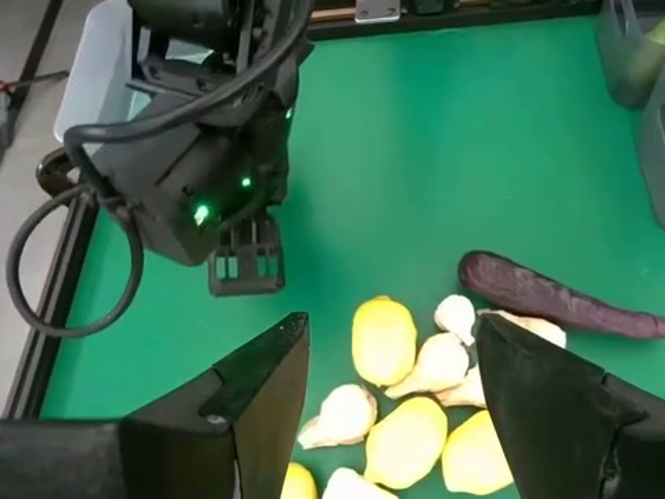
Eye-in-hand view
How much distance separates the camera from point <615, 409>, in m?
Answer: ~0.060 m
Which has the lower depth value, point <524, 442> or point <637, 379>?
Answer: point <524, 442>
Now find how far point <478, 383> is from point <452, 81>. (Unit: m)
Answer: ~0.313 m
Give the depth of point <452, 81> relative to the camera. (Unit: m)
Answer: ~0.471 m
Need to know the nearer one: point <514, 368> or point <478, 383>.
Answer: point <514, 368>
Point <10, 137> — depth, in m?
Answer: ~1.743 m
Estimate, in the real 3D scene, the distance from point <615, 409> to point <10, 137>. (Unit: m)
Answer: ~2.144 m
